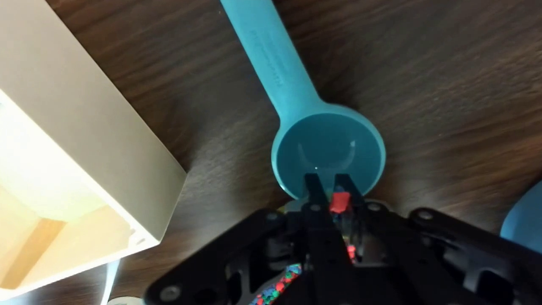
| point (157, 241) depth estimate (millimeters) | 168 |
| point (98, 83) depth estimate (millimeters) | 172 |
| point (460, 113) distance from viewpoint (millimeters) | 189 |
| nearest to cam (point (241, 117)|point (301, 73)) | point (301, 73) |
